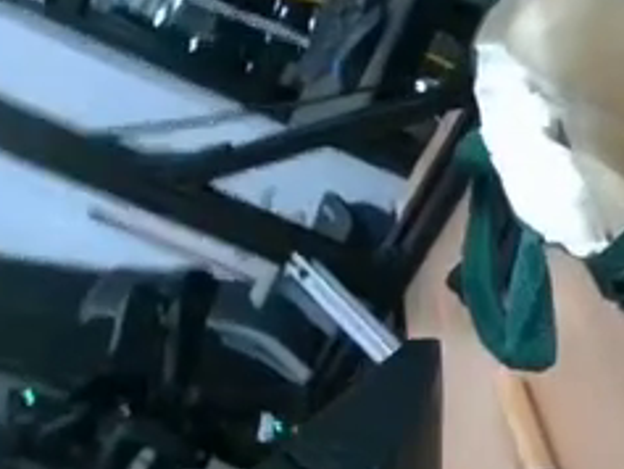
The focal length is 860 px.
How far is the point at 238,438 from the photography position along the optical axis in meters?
0.95

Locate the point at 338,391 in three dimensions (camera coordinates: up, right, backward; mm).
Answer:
(-163, 31, -903)

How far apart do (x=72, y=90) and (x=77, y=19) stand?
0.957 ft

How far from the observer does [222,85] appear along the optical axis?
3.72 meters

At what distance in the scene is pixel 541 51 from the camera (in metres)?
0.34

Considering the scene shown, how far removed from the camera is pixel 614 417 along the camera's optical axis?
1.317 ft

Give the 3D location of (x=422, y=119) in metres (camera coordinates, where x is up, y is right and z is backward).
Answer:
(0.099, 0.097, -0.732)

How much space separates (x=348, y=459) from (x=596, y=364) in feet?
1.29

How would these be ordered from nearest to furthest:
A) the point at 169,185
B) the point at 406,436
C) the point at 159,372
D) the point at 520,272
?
the point at 406,436, the point at 520,272, the point at 169,185, the point at 159,372

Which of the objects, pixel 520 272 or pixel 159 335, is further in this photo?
pixel 159 335

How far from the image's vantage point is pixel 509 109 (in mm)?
314

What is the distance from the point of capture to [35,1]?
11.731 ft

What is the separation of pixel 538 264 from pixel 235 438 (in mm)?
780

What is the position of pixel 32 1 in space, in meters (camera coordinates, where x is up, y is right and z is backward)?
(0.910, -1.059, -3.572)

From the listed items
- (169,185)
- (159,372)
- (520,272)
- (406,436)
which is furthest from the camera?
(159,372)

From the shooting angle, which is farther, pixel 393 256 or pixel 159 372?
pixel 159 372

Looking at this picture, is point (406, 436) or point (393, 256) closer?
point (406, 436)

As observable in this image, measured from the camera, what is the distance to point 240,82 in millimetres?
3716

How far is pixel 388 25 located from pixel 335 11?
31.0cm

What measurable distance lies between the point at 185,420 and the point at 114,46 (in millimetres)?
2962

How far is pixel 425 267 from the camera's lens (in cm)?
78.3

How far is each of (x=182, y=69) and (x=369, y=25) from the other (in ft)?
8.59

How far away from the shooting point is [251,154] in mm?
770
